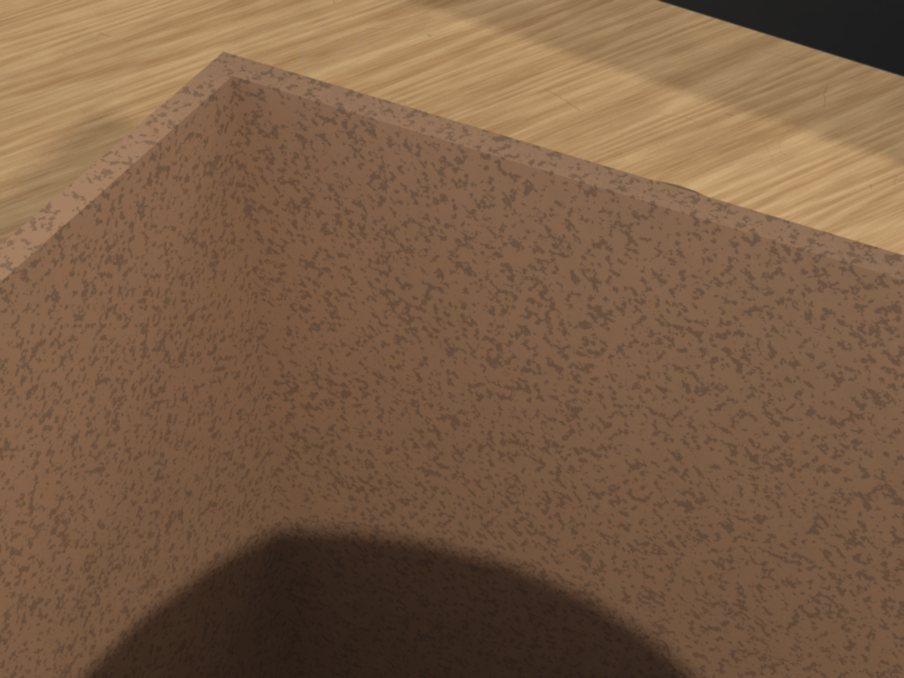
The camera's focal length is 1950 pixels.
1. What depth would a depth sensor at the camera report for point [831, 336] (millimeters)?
approx. 353 millimetres
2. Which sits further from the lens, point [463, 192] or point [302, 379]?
point [302, 379]
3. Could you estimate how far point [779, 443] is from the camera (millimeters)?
approx. 375 millimetres
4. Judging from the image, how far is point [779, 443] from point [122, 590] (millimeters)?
approx. 142 millimetres
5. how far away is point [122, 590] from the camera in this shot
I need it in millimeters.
approx. 413 millimetres
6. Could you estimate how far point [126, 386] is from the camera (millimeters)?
approx. 389 millimetres
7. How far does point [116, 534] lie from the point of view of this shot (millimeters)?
approx. 404 millimetres
